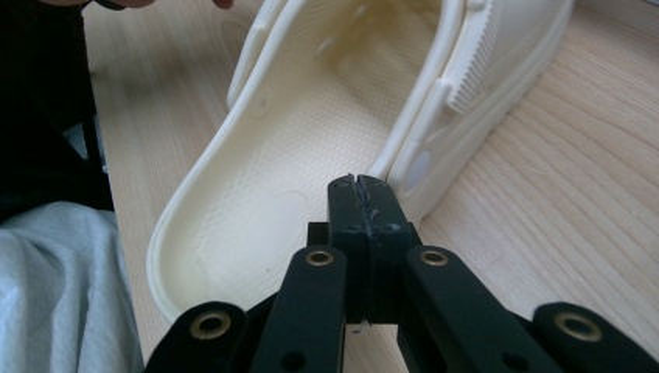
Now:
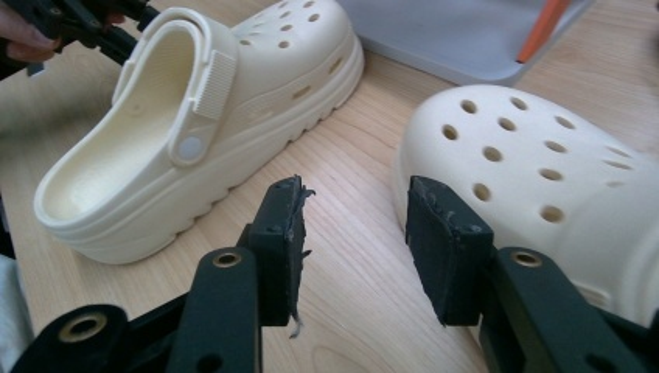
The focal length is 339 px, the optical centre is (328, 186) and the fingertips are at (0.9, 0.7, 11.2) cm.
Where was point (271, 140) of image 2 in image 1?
[479, 133]
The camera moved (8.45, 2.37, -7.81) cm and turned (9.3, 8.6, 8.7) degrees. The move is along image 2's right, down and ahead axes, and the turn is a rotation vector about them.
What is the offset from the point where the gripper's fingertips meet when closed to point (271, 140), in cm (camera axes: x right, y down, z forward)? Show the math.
Match in image 1: (479, 133)
Lens distortion: small
With the camera's turn undone = (479, 133) rotated by (-9.3, -8.6, -8.7) degrees = (415, 173)
Shift in x = 415 - 271 = 144 px
Pixels from centre = 415 - 328 = 87 px
Depth = (focal length · move right - pixels from centre · move ahead) / shift = (339 · 8.45 - 87 · (-7.81)) / 144 = (2864.55 - (-679.47)) / 144 = 3544.02 / 144 = 24.6 cm
Right of the camera = (x - centre x) · depth / focal length = (271 - 328) · 24.6 / 339 = -4.1 cm
Down from the camera = (y - centre y) · depth / focal length = (140 - 186) · 24.6 / 339 = -3.3 cm
From the fingertips = (right, down, depth) - fingertips = (-4.1, -3.3, 24.6) - (0.9, 0.7, 11.2) = (-5.0, -4.0, 13.4) cm
Would the fingertips close on that exact spot? no
